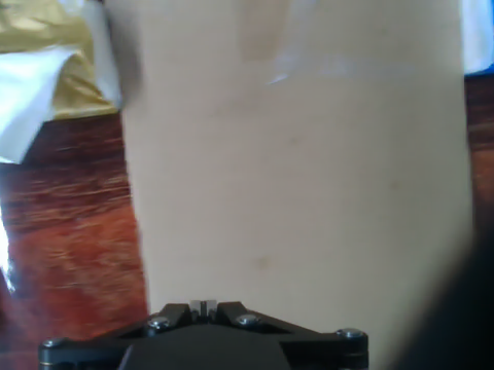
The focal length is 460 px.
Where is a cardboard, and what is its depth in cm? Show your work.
Position in the image: (296, 145)
Edges: (132, 183), (469, 183)
Span in pixels = 469 - 132 = 337 px
Actual span ≈ 28.8 cm
Depth = focal length × actual span / span in pixels = 460 × 28.8 / 337 = 39.3 cm
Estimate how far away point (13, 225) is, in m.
0.41
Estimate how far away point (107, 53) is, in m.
0.37
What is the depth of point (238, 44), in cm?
38.5
